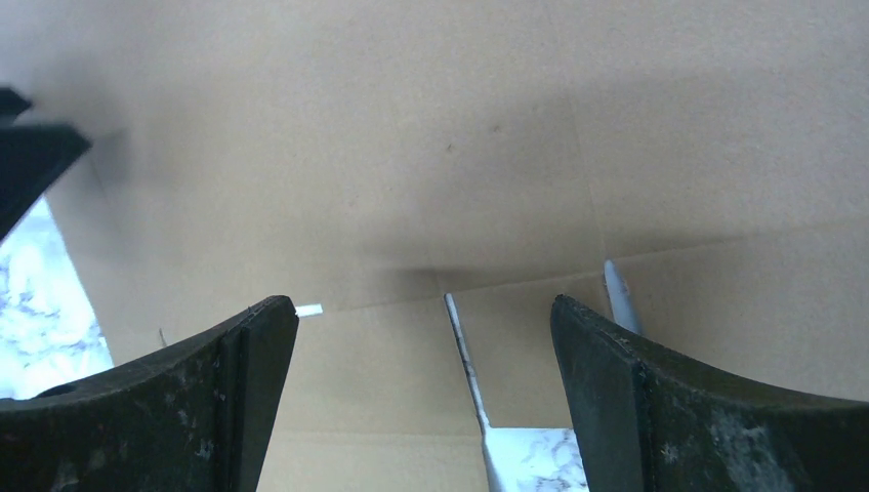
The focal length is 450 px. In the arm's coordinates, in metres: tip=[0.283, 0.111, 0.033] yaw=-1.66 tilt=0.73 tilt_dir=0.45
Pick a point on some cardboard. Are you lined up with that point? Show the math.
Cardboard: at (363, 156)
Going straight down, the gripper lands at: (445, 286)
Gap right in the image ~ -0.033 m
Gap up in the image ~ 0.047 m
Image right, in the arm's axes = (cos(yaw), sin(yaw)) = (cos(-1.66), sin(-1.66)) = (-0.089, -0.996)
Image up, in the arm's axes = (-sin(yaw), cos(yaw)) = (0.996, -0.089)
Move = gap right * image right + gap up * image up = -0.033 * (-0.089, -0.996) + 0.047 * (0.996, -0.089) = (0.050, 0.029) m
New position = tip + move = (0.283, 0.111) + (0.050, 0.029) = (0.333, 0.140) m
Distance to move = sqrt(0.050**2 + 0.029**2) = 0.058 m
Lined up (within 0.02 m)? 0.058 >= 0.02, so no
